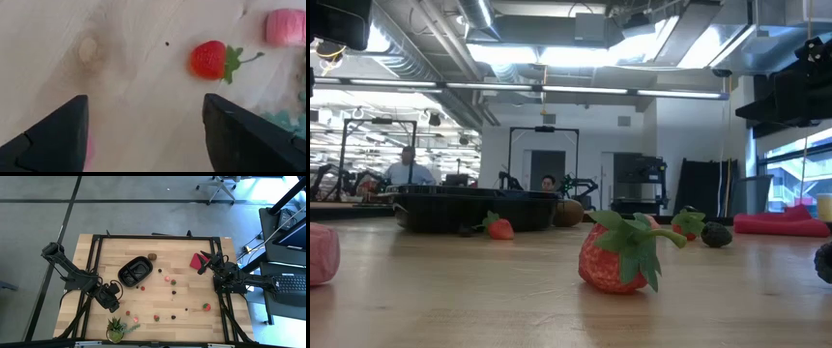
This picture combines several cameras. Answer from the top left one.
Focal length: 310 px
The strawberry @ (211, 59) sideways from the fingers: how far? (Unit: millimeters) 58 mm to the right.
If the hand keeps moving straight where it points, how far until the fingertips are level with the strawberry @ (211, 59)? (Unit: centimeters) 9.6 cm.
